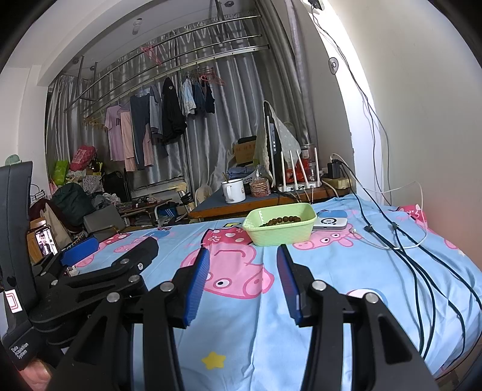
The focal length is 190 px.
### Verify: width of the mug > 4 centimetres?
yes

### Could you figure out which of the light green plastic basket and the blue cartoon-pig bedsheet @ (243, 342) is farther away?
the light green plastic basket

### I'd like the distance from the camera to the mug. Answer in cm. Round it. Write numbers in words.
seventy-two centimetres

